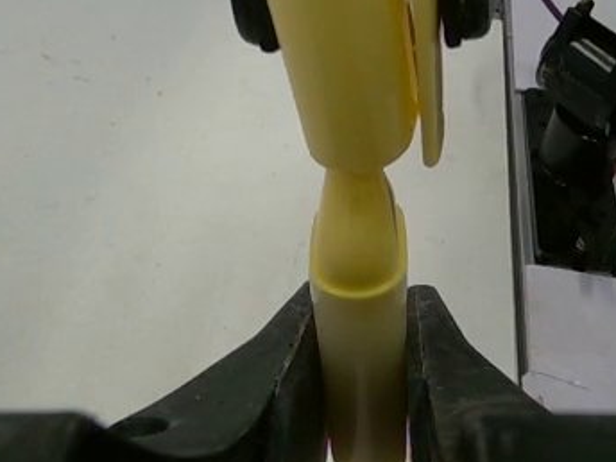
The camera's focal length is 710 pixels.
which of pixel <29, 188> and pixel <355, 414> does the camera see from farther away Pixel <29, 188>.
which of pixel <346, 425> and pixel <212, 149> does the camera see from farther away Pixel <212, 149>.
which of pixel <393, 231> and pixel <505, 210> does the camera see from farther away Pixel <505, 210>.
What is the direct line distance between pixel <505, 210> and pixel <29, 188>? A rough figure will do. About 36 centimeters.
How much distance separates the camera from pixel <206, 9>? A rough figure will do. About 70 centimeters.
